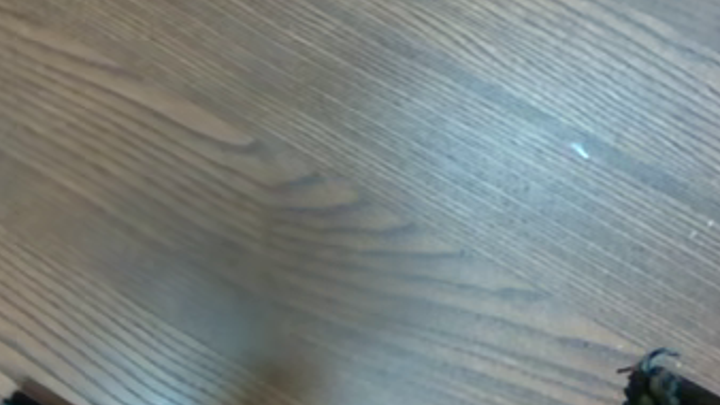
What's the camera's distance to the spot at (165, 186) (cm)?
40 cm
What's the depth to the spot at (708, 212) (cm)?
40 cm
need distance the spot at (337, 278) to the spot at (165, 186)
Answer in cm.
11 cm
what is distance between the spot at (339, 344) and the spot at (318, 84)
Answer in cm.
15 cm
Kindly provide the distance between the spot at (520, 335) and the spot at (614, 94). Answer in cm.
14 cm
